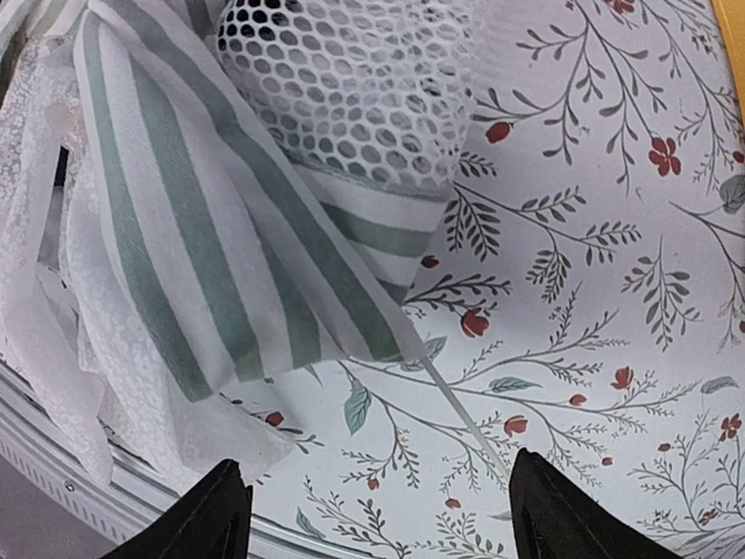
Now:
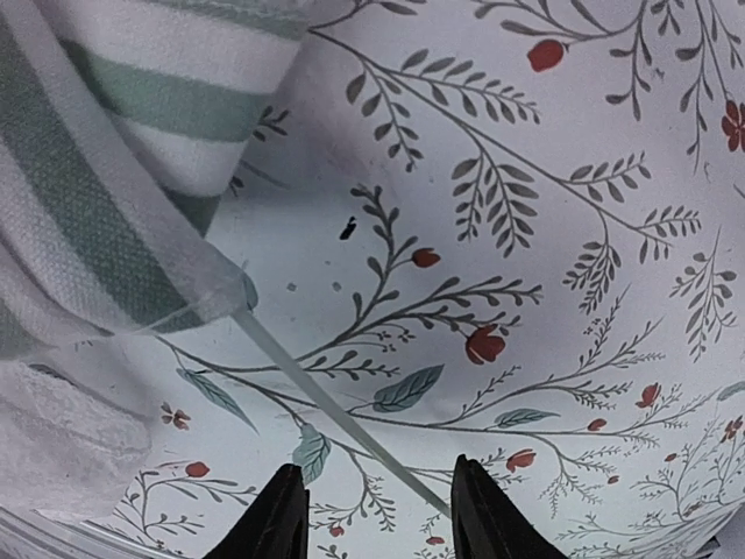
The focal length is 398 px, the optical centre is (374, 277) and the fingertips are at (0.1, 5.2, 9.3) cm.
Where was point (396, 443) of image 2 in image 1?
[418, 398]
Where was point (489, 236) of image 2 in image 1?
[469, 248]
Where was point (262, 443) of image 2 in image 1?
[324, 394]
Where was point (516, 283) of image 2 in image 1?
[491, 279]
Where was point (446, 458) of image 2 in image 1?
[455, 416]
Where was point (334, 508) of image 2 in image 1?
[372, 458]
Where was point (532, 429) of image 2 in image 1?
[520, 396]
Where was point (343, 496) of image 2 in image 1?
[379, 447]
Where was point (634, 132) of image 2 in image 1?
[568, 173]
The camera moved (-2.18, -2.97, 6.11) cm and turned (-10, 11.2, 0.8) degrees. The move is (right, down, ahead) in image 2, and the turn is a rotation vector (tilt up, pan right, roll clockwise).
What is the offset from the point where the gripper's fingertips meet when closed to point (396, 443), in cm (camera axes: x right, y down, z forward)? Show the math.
Match in image 1: (418, 398)
Lens distortion: small
Without the rotation = (418, 398) rotated by (10, -11.2, -0.8) degrees = (341, 325)
Disparity in y = 325 − 443 = -118 px
Pixels from centre = 325 − 277 = 48 px
Depth = (focal length × move down − pixels from centre × move ahead) / disparity = (398 × (-2.97) − 48 × 6.11) / (-118) = (-1182.06 − 293.28) / (-118) = -1475.34 / (-118) = 12.5 cm
Right of the camera ≈ 0.7 cm
Down from the camera ≈ 5.6 cm
From the fingertips = (right, down, depth) − fingertips = (0.7, 5.6, 12.5) − (0.1, 5.2, 9.3) = (0.6, 0.4, 3.2) cm
Between the fingers? no
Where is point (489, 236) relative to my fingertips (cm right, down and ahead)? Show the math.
Match in image 1: (469, 248)
Lens distortion: small
Without the rotation = (469, 248) rotated by (10, -11.2, -0.8) degrees = (390, 177)
Disparity in x = 390 − 489 = -99 px
Pixels from centre = 390 − 374 = 16 px
Depth = (focal length × move right − pixels from centre × move ahead) / disparity = (398 × (-2.18) − 16 × 6.11) / (-99) = (-867.64 − 97.76) / (-99) = -965.4 / (-99) = 9.8 cm
Right of the camera = (x − centre x) × depth / focal length = (489 − 374) × 9.8 / 398 = 2.8 cm
Down from the camera = (y − centre y) × depth / focal length = (236 − 277) × 9.8 / 398 = -1.0 cm
From the fingertips = (right, down, depth) − fingertips = (2.8, -1.0, 9.8) − (0.1, 5.2, 9.3) = (2.7, -6.2, 0.5) cm
Between the fingers? no
